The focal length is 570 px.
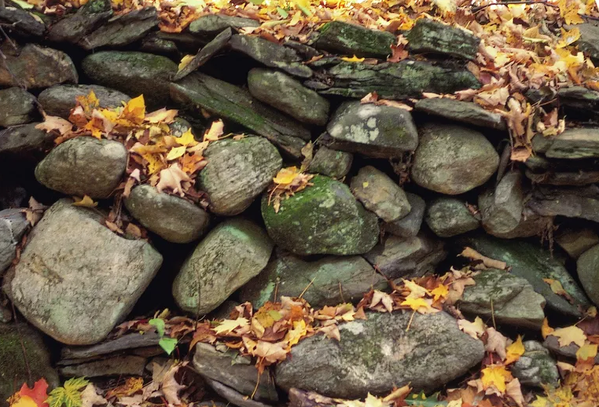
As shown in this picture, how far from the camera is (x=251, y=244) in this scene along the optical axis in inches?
162

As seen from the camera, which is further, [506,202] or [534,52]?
[534,52]

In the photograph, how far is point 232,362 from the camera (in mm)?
3735

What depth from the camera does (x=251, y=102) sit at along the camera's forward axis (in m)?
4.49

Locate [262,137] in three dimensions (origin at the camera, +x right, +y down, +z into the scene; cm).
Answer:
(-28, -50, 433)

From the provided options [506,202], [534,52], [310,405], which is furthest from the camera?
[534,52]

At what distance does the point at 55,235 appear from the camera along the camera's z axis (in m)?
3.98

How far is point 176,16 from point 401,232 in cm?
250

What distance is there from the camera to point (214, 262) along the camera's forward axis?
160 inches

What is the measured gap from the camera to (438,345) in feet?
12.3

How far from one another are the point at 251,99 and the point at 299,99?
0.41 metres

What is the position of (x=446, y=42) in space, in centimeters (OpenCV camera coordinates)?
(112, -123, 445)

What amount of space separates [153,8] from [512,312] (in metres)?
3.51

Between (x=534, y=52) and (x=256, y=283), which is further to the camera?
(x=534, y=52)

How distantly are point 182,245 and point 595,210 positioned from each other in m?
3.02

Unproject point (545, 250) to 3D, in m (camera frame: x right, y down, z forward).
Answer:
(1.84, 0.35, 4.33)

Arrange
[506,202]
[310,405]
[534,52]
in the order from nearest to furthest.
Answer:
[310,405] → [506,202] → [534,52]

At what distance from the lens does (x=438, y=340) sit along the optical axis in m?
3.77

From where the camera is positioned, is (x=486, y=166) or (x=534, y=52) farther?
(x=534, y=52)

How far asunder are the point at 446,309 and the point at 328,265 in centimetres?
87

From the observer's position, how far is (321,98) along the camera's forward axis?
14.6 feet

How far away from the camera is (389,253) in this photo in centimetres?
420

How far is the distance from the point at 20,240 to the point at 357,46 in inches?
115
